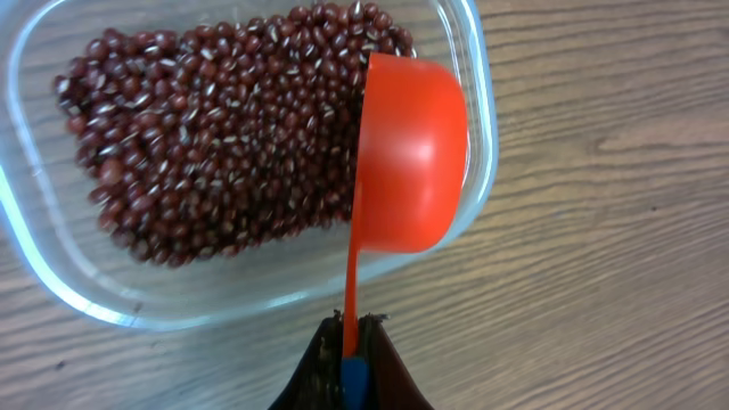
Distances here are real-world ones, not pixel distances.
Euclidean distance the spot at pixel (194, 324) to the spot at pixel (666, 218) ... 34.0cm
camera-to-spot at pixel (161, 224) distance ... 14.1cm
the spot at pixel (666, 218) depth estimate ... 28.5cm
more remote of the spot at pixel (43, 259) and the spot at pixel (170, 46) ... the spot at pixel (43, 259)
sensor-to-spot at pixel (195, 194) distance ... 14.7cm
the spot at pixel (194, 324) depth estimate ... 18.5cm
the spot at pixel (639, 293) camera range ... 28.5cm
